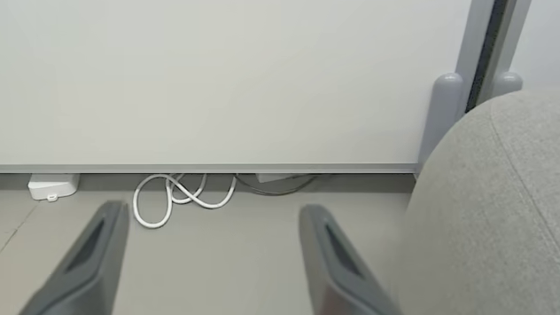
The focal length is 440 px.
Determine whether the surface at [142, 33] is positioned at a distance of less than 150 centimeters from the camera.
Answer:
yep
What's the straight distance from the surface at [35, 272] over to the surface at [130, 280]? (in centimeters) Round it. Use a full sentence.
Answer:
The surface at [130, 280] lies at a distance from the surface at [35, 272] of about 17 centimeters.
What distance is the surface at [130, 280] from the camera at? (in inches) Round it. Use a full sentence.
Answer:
The depth of the surface at [130, 280] is 26 inches.
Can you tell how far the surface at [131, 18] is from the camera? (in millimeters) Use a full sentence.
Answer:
In this image, the depth of the surface at [131, 18] is roughly 629 millimeters.
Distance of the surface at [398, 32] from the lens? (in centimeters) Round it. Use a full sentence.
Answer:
The surface at [398, 32] lies at roughly 65 centimeters from the camera.
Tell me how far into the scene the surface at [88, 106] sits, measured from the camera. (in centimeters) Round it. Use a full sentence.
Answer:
The range from the camera to the surface at [88, 106] is 71 centimeters.
